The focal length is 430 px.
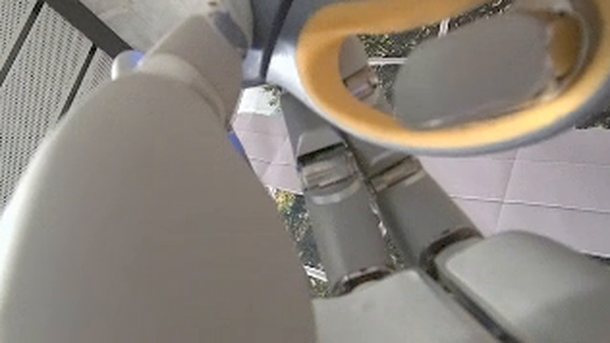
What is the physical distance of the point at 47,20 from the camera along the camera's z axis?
1209 millimetres

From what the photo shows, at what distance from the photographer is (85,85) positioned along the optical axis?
4.311 feet

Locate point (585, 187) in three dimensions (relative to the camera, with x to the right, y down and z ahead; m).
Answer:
(0.333, 0.021, 0.587)

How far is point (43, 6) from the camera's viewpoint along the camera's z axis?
120.2cm

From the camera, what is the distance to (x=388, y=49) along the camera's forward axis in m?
0.839

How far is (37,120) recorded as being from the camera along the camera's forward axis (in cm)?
118.2

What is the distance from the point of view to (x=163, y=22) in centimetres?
129.5

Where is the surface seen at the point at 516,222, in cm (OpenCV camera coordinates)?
(26.4, 6.2, 60.4)

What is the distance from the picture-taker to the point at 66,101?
1.256 metres

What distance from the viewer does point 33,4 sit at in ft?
3.863

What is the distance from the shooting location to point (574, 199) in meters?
0.588

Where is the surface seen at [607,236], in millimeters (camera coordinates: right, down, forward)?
(338, 70, 556)
